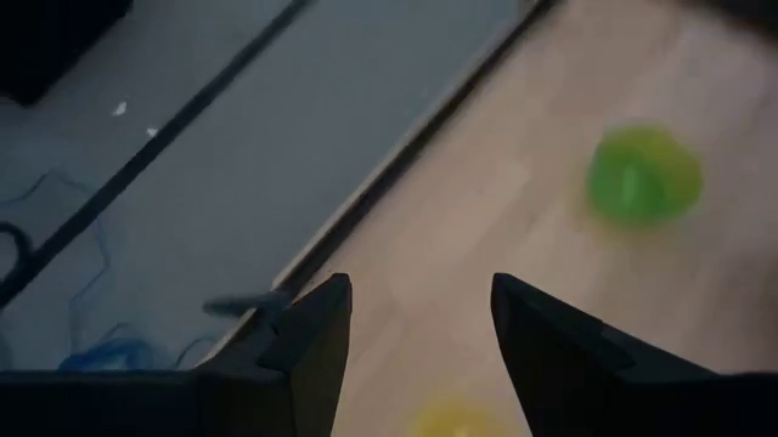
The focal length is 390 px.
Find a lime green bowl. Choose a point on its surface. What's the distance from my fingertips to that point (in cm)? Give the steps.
Where the fingertips would meet: at (428, 290), depth ≈ 11.0 cm
Lime green bowl: at (644, 182), depth ≈ 48.2 cm
Ahead = object depth - fingertip depth = 48.2 - 11.0 = 37.2 cm
Right of the fingertips ≈ 30.3 cm
Down from the fingertips ≈ -6.8 cm
Straight-line distance = √(ahead² + right² + down²) = √(37.2² + 30.3² + (-6.8)²) = 48.5 cm
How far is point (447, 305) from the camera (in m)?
0.452
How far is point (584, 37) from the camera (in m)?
0.555
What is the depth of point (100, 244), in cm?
126.5
